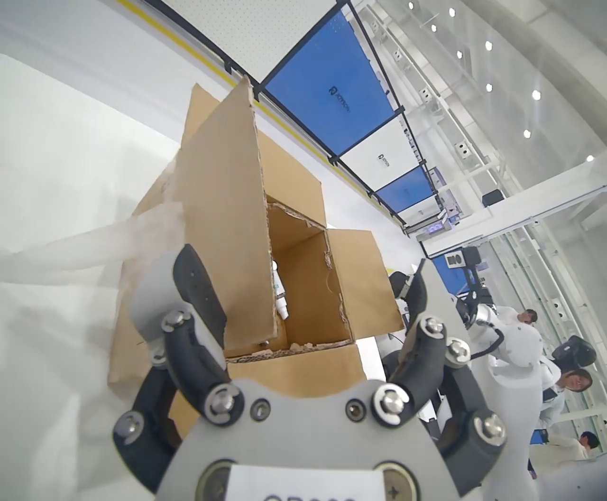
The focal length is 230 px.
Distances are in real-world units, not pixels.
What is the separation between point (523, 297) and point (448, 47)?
6.47 meters

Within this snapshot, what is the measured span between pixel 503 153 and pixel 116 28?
726.1 centimetres

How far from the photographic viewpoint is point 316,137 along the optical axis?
2.94 meters

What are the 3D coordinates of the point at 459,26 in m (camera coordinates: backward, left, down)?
(-4.662, -3.453, -5.159)

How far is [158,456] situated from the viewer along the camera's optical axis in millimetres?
59

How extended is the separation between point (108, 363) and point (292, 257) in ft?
1.17

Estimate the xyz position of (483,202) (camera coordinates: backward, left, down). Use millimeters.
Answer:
(-5243, -4167, -1148)

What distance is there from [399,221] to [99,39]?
17.983 feet

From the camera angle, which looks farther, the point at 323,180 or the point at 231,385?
the point at 323,180

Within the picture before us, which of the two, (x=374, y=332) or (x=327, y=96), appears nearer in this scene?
(x=374, y=332)

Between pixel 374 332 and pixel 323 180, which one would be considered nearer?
pixel 374 332

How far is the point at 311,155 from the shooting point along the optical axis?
2.89 meters

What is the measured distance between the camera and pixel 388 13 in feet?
16.14

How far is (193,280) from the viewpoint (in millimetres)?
97

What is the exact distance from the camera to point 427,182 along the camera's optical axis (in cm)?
427.8

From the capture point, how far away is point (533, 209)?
4.32m

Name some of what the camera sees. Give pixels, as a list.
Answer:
- bottle (279, 294)

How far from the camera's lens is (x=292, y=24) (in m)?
1.80
